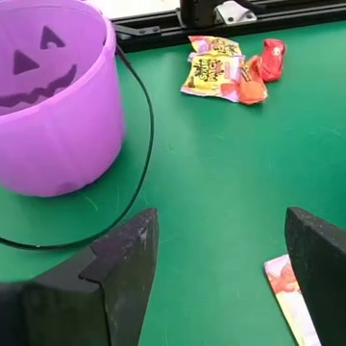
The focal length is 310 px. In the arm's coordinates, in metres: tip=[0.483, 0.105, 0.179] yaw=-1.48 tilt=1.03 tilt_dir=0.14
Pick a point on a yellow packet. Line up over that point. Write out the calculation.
Yellow packet: at (293, 298)
Going straight down, the gripper lands at: (220, 330)
Error right in the image ≈ 0.061 m
Error up in the image ≈ 0.025 m
Image right, in the arm's axes = (cos(yaw), sin(yaw)) = (cos(-1.48), sin(-1.48)) = (0.091, -0.996)
Image up, in the arm's axes = (-sin(yaw), cos(yaw)) = (0.996, 0.091)
Move = error right · image right + error up · image up = 0.061 · (0.091, -0.996) + 0.025 · (0.996, 0.091) = (0.030, -0.058) m
Target = tip + move = (0.483, 0.105) + (0.030, -0.058) = (0.513, 0.047) m
Length of the move = √(0.030² + (-0.058)²) = 0.065 m
Lined up before moving (within 0.02 m)? 0.065 ≥ 0.02, so no
